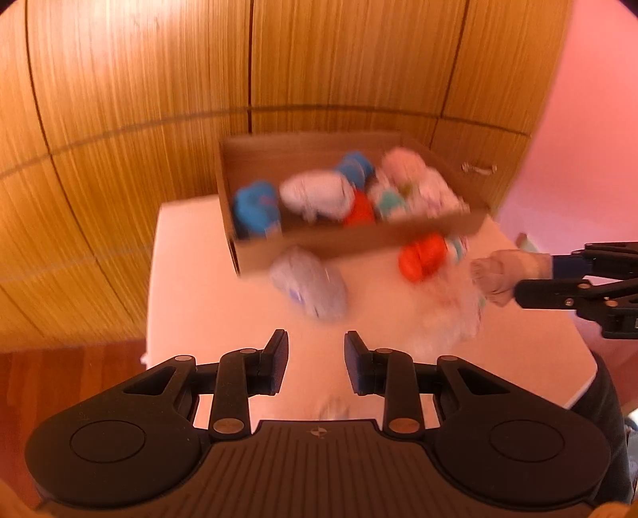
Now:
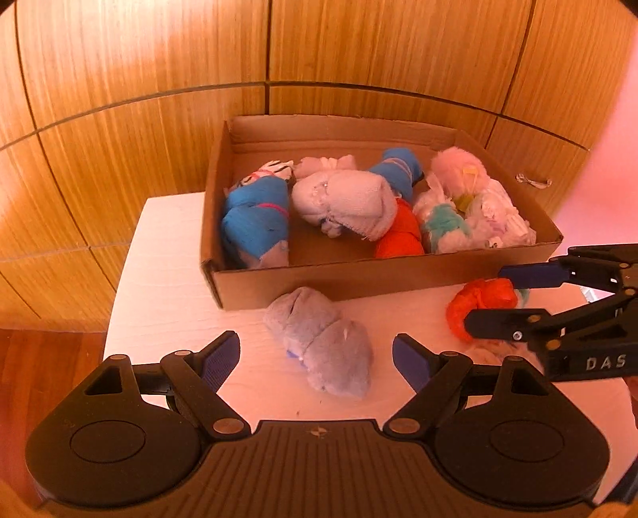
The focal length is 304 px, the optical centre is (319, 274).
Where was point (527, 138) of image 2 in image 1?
[468, 132]
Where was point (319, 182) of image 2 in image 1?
[297, 181]
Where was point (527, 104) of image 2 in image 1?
[464, 104]
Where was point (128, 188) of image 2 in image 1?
[134, 201]
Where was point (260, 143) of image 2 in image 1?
[247, 156]
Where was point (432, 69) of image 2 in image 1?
[379, 86]
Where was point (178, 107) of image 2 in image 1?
[178, 129]
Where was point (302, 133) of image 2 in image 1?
[279, 147]
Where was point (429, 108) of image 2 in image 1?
[379, 117]
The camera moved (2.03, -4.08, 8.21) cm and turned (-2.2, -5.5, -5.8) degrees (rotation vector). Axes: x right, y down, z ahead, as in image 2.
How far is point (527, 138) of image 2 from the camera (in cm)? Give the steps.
In image 1: (468, 132)
Lens distortion: too large to triangulate
Depth by eye: about 40.7 cm
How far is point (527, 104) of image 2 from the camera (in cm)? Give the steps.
In image 1: (464, 104)
Lens distortion: too large to triangulate
Depth by eye: about 35.2 cm
